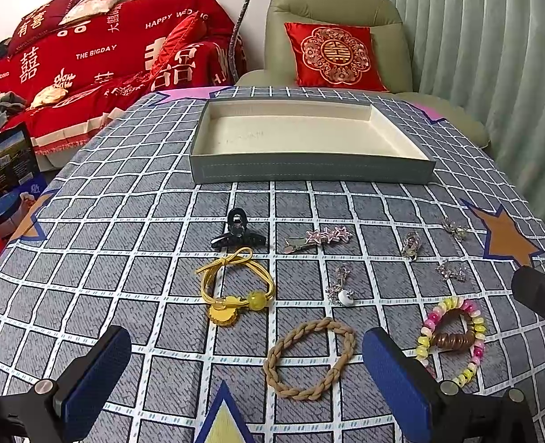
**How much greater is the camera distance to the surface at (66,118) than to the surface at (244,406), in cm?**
83.4 cm

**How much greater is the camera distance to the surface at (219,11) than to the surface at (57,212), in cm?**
104.9 cm

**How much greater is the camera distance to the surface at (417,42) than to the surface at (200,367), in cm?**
100.4 cm

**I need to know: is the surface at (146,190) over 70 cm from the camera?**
no

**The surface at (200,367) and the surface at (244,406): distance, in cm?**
3.6 cm

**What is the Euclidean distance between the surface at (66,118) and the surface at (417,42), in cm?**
184.2 cm

